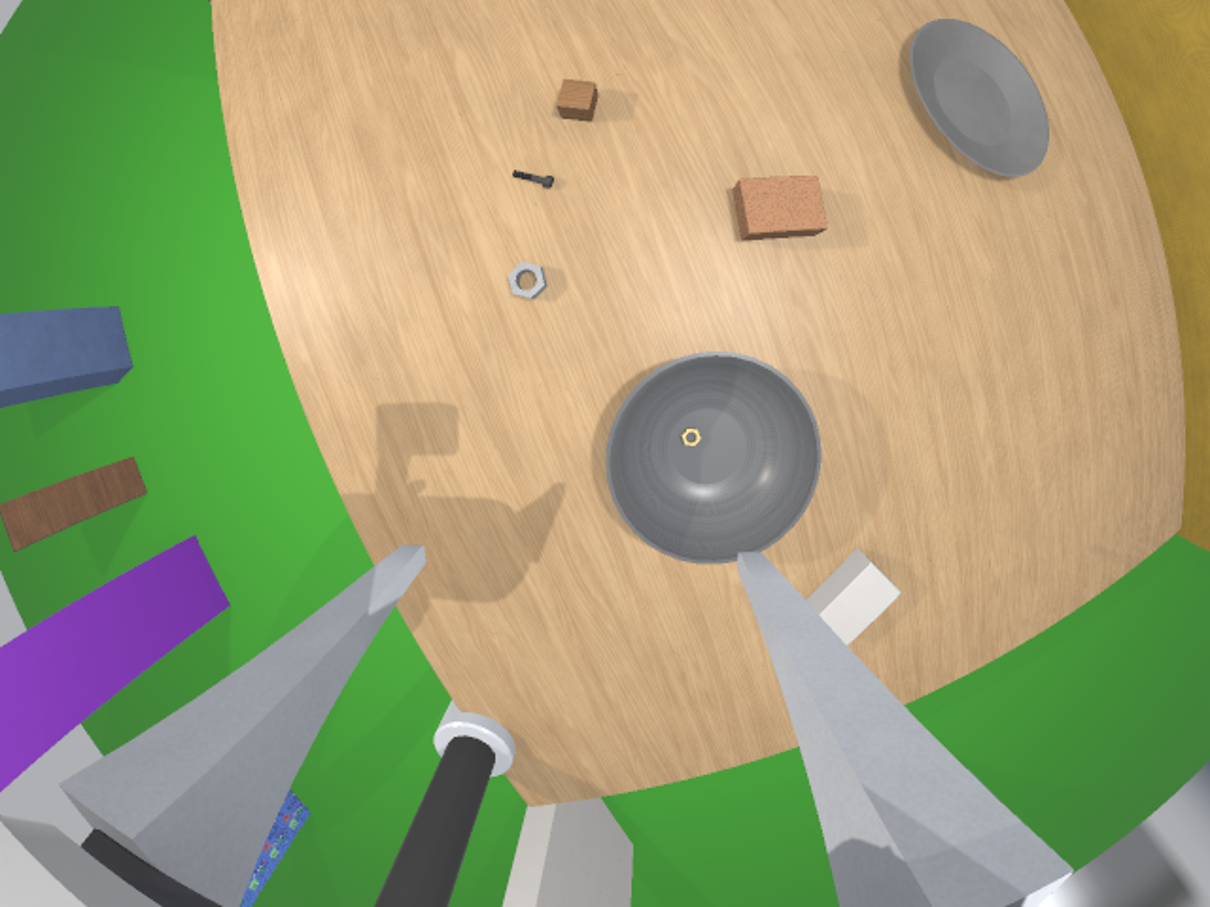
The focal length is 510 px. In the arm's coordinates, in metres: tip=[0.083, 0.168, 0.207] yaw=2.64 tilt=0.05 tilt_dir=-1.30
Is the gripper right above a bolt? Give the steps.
Bolt: at (545, 180)
Going straight down, the gripper lands at: (620, 410)
Error right in the picture ~ -0.061 m
Error up in the picture ~ 0.175 m
Picture right, in the arm's axes = (cos(yaw), sin(yaw)) = (cos(2.64), sin(2.64)) = (-0.877, 0.481)
Picture up, in the arm's axes = (-sin(yaw), cos(yaw)) = (-0.481, -0.877)
Move = error right * picture right + error up * picture up = -0.061 * (-0.877, 0.481) + 0.175 * (-0.481, -0.877) = (-0.031, -0.183) m
New position = tip + move = (0.083, 0.168) + (-0.031, -0.183) = (0.052, -0.015) m
Length of the move = sqrt((-0.031)**2 + (-0.183)**2) = 0.186 m
Lined up (within 0.02 m)? 0.186 >= 0.02, so no
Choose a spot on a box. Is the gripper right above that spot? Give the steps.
Box: at (779, 206)
Going straight down, the gripper lands at: (620, 410)
Error right in the picture ~ 0.113 m
Error up in the picture ~ 0.151 m
Picture right, in the arm's axes = (cos(yaw), sin(yaw)) = (cos(2.64), sin(2.64)) = (-0.877, 0.481)
Picture up, in the arm's axes = (-sin(yaw), cos(yaw)) = (-0.481, -0.877)
Move = error right * picture right + error up * picture up = 0.113 * (-0.877, 0.481) + 0.151 * (-0.481, -0.877) = (-0.172, -0.078) m
New position = tip + move = (0.083, 0.168) + (-0.172, -0.078) = (-0.089, 0.090) m
Length of the move = sqrt((-0.172)**2 + (-0.078)**2) = 0.189 m
Lined up (within 0.02 m)? 0.189 >= 0.02, so no
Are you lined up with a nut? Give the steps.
Nut: at (517, 276)
Going straight down, the gripper lands at: (620, 410)
Error right in the picture ~ -0.082 m
Error up in the picture ~ 0.098 m
Picture right, in the arm's axes = (cos(yaw), sin(yaw)) = (cos(2.64), sin(2.64)) = (-0.877, 0.481)
Picture up, in the arm's axes = (-sin(yaw), cos(yaw)) = (-0.481, -0.877)
Move = error right * picture right + error up * picture up = -0.082 * (-0.877, 0.481) + 0.098 * (-0.481, -0.877) = (0.025, -0.125) m
New position = tip + move = (0.083, 0.168) + (0.025, -0.125) = (0.108, 0.043) m
Length of the move = sqrt(0.025**2 + (-0.125)**2) = 0.127 m
Lined up (within 0.02 m)? 0.127 >= 0.02, so no
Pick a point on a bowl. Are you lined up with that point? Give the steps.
Bowl: at (728, 463)
Going straight down, the gripper lands at: (620, 410)
Error right in the picture ~ 0.085 m
Error up in the picture ~ -0.048 m
Picture right, in the arm's axes = (cos(yaw), sin(yaw)) = (cos(2.64), sin(2.64)) = (-0.877, 0.481)
Picture up, in the arm's axes = (-sin(yaw), cos(yaw)) = (-0.481, -0.877)
Move = error right * picture right + error up * picture up = 0.085 * (-0.877, 0.481) + (-0.048) * (-0.481, -0.877) = (-0.051, 0.083) m
New position = tip + move = (0.083, 0.168) + (-0.051, 0.083) = (0.032, 0.251) m
Length of the move = sqrt((-0.051)**2 + 0.083**2) = 0.097 m
Lined up (within 0.02 m)? 0.097 >= 0.02, so no
